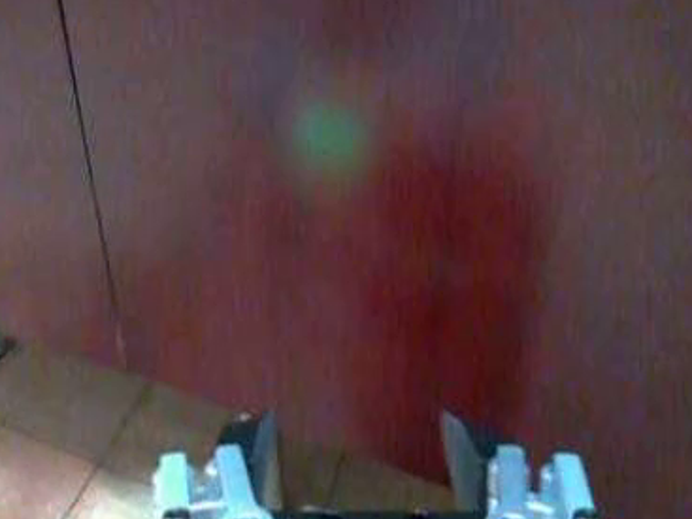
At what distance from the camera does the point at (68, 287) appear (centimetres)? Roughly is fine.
Around 61 centimetres.

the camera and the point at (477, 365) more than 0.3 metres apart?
Yes.

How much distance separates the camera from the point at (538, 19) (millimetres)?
Roughly 368 millimetres.

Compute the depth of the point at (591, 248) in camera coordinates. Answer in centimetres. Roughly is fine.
Roughly 42 centimetres from the viewpoint.

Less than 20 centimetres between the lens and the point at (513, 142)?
No.

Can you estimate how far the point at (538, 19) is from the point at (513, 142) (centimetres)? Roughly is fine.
It comes to 6 centimetres.

